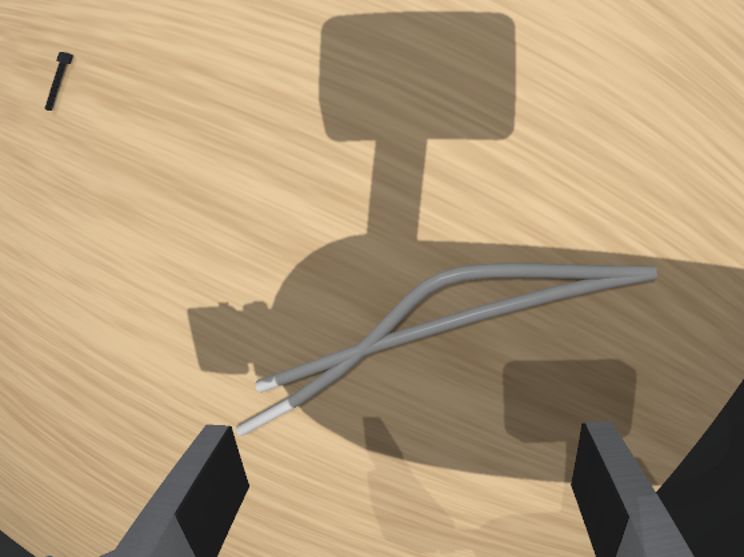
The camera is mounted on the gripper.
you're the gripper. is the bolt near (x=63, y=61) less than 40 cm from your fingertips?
yes
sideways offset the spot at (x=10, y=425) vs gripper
left by 32.5 cm
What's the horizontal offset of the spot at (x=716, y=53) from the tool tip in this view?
right by 13.7 cm
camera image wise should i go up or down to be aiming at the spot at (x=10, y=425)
down
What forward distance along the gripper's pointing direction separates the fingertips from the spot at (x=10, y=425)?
10.2 cm
